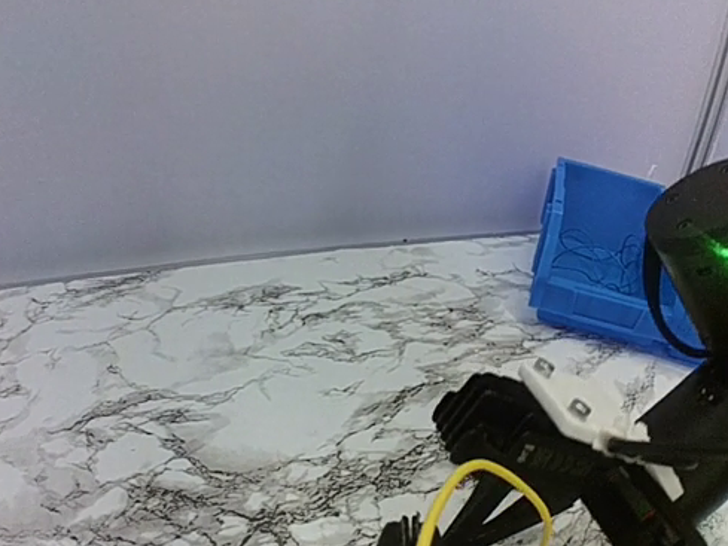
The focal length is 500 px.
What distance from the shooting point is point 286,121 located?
0.51 meters

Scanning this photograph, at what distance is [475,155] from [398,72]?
0.15 metres

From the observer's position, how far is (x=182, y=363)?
15.65 inches

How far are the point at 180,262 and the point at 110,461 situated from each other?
28.0 cm

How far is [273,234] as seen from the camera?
574mm

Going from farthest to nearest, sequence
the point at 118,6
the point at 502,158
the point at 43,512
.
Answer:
1. the point at 502,158
2. the point at 118,6
3. the point at 43,512

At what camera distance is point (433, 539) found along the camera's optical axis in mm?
81

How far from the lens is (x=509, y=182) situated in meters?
0.65

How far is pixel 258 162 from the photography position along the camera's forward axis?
52.2cm

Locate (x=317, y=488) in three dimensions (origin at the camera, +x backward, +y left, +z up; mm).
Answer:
(-310, 32, -141)

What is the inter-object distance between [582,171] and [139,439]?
57.5 cm

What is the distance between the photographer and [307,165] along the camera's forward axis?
54.3cm

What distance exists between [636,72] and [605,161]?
0.479 ft

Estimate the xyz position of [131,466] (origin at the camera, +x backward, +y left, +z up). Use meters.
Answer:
(-0.305, 0.162, -0.131)

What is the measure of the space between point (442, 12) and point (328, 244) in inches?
11.88

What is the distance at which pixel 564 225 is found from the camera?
0.63m

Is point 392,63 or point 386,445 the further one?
point 392,63

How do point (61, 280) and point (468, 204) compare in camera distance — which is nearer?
point (61, 280)

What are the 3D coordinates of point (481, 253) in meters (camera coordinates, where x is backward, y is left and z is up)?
(-0.602, -0.143, 0.024)

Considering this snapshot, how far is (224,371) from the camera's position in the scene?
0.40m

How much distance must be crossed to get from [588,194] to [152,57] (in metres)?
0.54

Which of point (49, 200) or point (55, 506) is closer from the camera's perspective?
point (55, 506)

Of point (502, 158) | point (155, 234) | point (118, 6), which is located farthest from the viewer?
point (502, 158)
